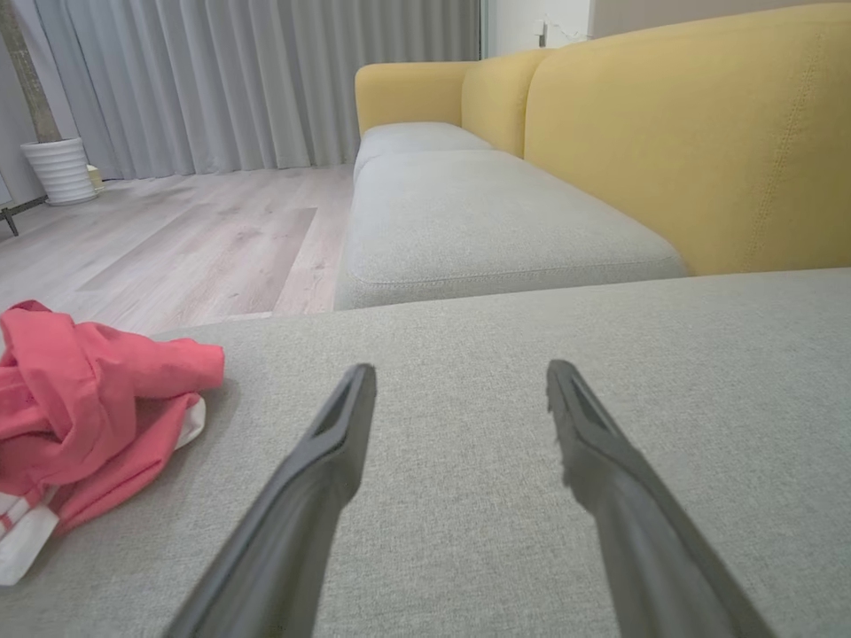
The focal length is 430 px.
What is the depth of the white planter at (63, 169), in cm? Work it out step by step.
Physical size ~ 28.5 cm
Edges: (38, 177), (86, 163)
Size in pixels = sqrt((86 - 38)**2 + (177 - 163)**2) = 50 px
Distance = focal length * physical size / size in pixels = 430 * 28.5 / 50 = 245.1 cm
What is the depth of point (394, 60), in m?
3.349
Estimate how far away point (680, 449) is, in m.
0.263
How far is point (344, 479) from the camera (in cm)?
8.1
